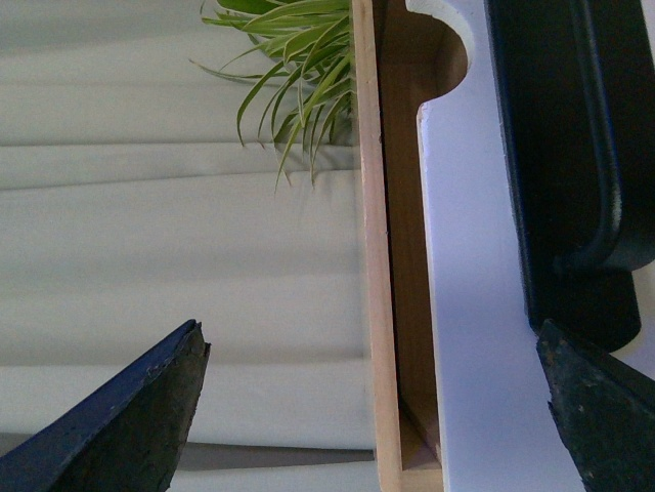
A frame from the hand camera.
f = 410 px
fingertips to the drawer located at (461, 286)	4 cm
